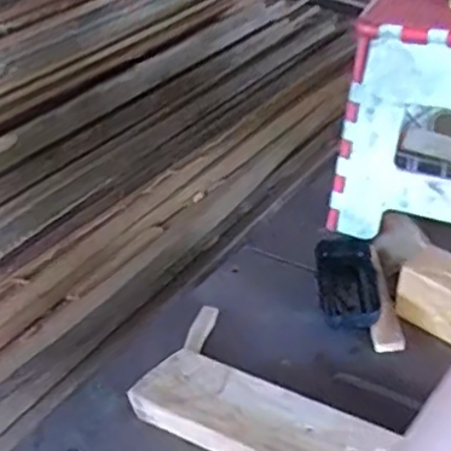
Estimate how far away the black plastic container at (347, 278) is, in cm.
62.6
